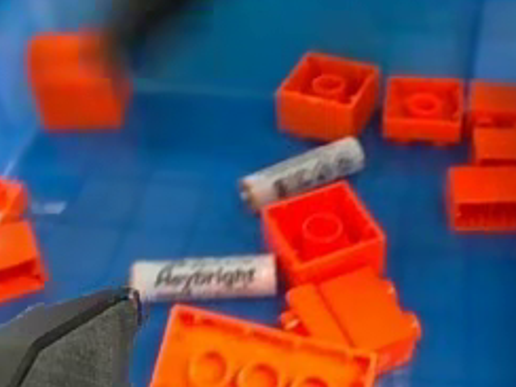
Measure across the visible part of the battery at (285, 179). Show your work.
Actual size ≈ 4.6 cm
Endpoints: (241, 197), (362, 150)
Apparent size = sqrt((362 - 241)^2 + (197 - 150)^2) = 130 px
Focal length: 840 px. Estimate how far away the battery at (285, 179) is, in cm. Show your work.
Distance = focal length * actual size / apparent size = 840 * 4.6 / 130 = 29.7 cm
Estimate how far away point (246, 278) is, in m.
0.253
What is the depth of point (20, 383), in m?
0.071
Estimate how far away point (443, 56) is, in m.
0.320
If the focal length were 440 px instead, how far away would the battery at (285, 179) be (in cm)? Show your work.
Distance = focal length * actual size / apparent size = 440 * 4.6 / 130 = 15.6 cm
